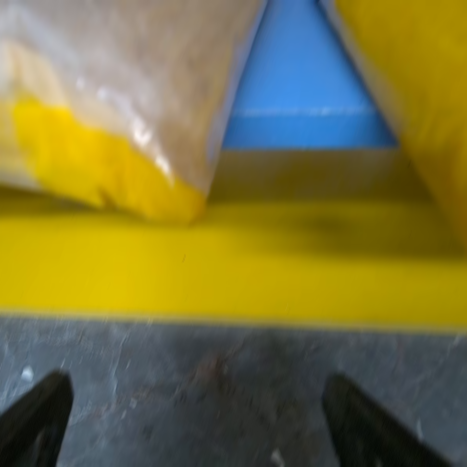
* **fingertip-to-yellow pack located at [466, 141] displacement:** Right: 0.048 m, up: 0.080 m, back: 0.014 m.
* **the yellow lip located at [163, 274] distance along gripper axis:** 0.108 m.
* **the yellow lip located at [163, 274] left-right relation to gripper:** Left.
